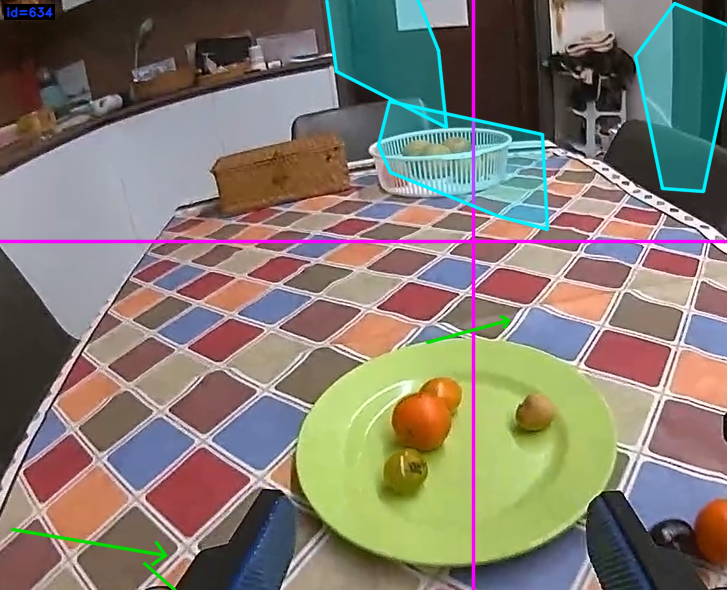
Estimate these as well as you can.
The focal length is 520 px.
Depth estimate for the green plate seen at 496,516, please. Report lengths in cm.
The depth is 28.3 cm.
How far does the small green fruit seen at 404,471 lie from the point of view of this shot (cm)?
Approximately 30.9 cm.
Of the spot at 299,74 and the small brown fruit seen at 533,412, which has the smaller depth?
The small brown fruit seen at 533,412 is nearer.
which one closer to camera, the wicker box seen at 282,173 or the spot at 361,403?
The spot at 361,403 is closest.
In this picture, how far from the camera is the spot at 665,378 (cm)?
Depth: 37.6 cm.
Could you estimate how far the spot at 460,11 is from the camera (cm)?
About 218.6 cm from the camera.
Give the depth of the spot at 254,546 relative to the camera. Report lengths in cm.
Its depth is about 9.4 cm.
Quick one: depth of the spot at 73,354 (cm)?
It's 59.5 cm away.
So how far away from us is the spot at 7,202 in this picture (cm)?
I'd estimate 112.7 cm.
